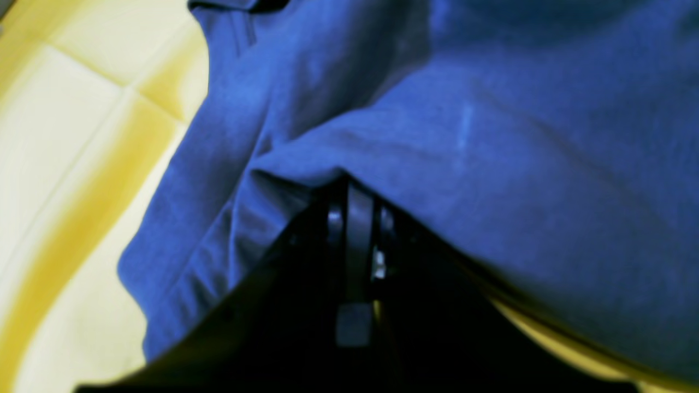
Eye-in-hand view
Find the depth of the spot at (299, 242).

3.2 inches.

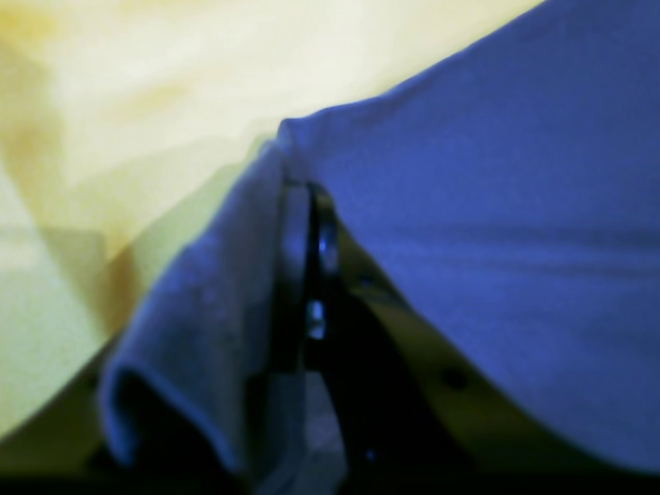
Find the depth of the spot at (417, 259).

5.6 inches.

